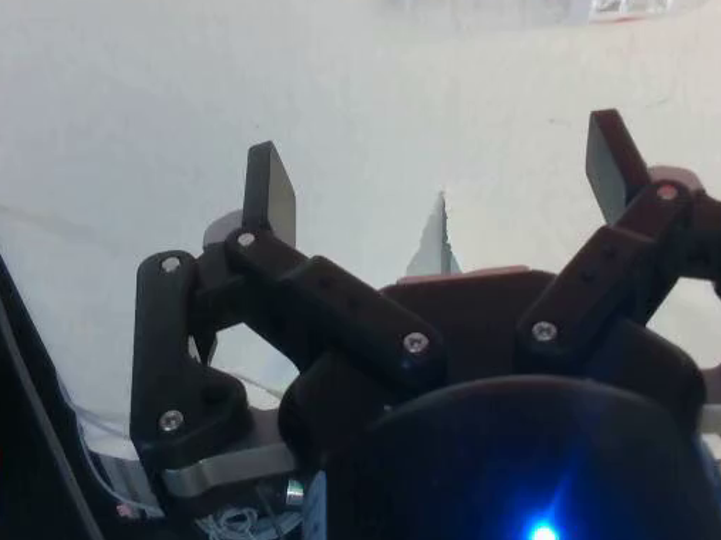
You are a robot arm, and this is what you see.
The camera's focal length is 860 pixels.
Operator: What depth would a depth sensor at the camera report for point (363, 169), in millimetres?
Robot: 674 mm.
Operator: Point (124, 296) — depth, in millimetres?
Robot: 771 mm.
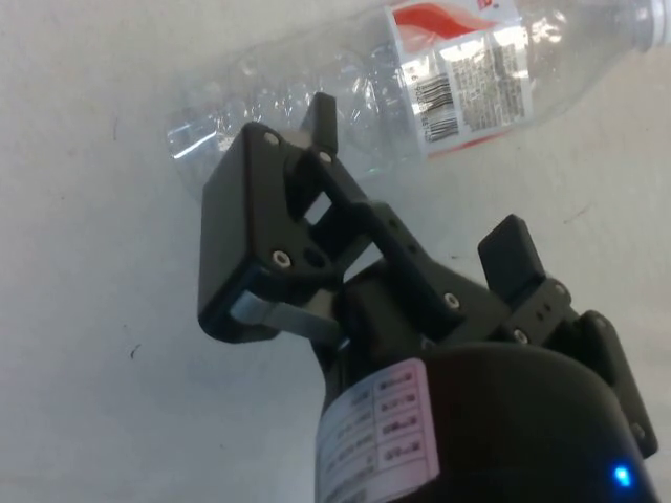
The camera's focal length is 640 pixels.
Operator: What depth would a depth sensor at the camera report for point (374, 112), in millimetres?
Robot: 264 mm.
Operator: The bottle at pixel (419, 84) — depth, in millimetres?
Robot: 254 mm.
